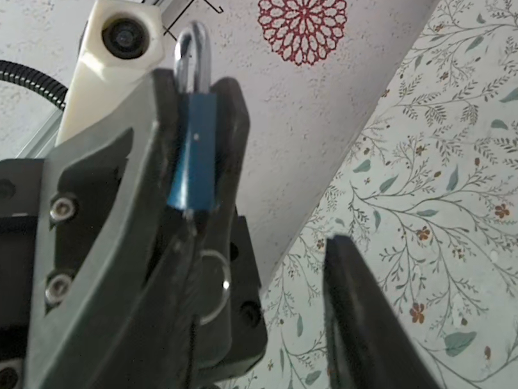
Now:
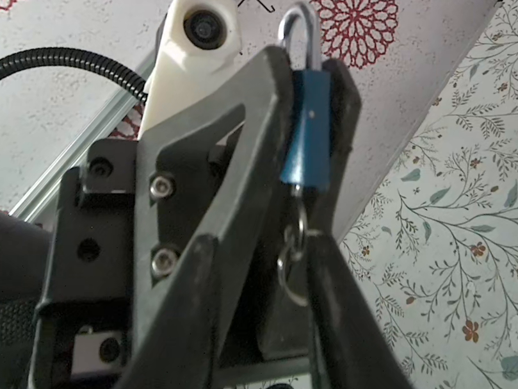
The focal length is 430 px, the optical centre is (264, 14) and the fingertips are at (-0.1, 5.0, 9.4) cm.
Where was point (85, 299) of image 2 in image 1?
out of view
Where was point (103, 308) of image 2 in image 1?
[0, 338]
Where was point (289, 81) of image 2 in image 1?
[174, 105]
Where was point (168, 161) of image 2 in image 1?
[71, 182]
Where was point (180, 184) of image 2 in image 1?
[84, 204]
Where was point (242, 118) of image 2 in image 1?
[132, 142]
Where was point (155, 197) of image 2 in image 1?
[55, 220]
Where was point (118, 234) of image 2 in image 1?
[20, 258]
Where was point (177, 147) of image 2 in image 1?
[78, 167]
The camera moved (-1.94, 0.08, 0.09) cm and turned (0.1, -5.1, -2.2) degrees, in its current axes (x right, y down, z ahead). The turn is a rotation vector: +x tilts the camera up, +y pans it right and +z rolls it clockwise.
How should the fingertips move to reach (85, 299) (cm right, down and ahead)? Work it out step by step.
Same point in image 1: out of view, so can't triangulate
Depth ≈ 12.7 cm
Right of the camera ≈ -5.3 cm
Down from the camera ≈ 7.9 cm
Offset = (right, down, depth) - fingertips = (-5.3, 7.9, 12.7) - (-0.1, 5.0, 9.4) = (-5.2, 2.9, 3.3) cm
Between the fingers? no
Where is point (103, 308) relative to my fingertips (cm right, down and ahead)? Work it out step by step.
Same point in image 1: (0, 338)
Lens distortion: small
Without the rotation = (0, 338) rotated by (-0.1, 5.1, 2.2) degrees = (38, 314)
Parallax in x = 38 - 103 = -65 px
Pixels from centre = 38 - 264 = -226 px
Depth = (focal length * move right - pixels from centre * move ahead) / parallax = (430 * (-1.94) - (-226) * 0.09) / (-65) = (-834.2 - (-20.34)) / (-65) = -813.86 / (-65) = 12.5 cm
Right of the camera ≈ -4.7 cm
Down from the camera ≈ 8.0 cm
Offset = (right, down, depth) - fingertips = (-4.7, 8.0, 12.5) - (-0.1, 5.0, 9.4) = (-4.6, 3.0, 3.1) cm
Between the fingers? no
